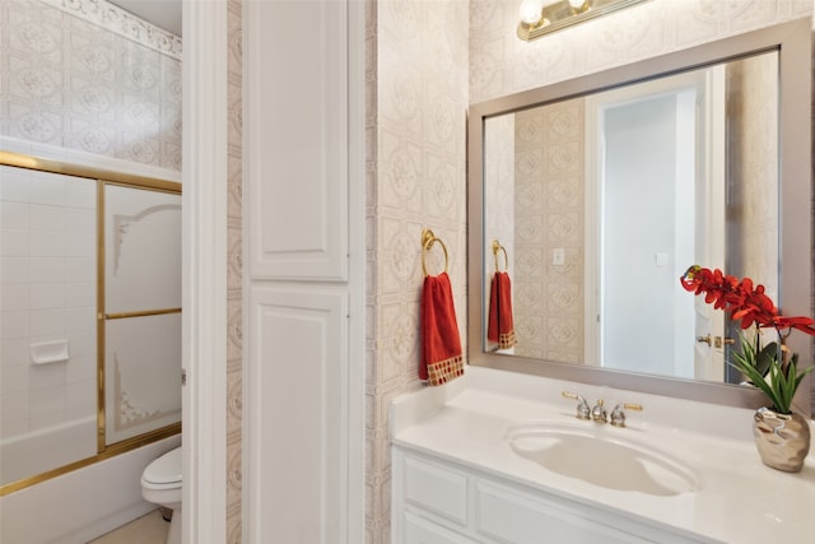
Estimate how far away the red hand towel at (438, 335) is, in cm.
118.1
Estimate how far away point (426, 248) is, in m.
1.211
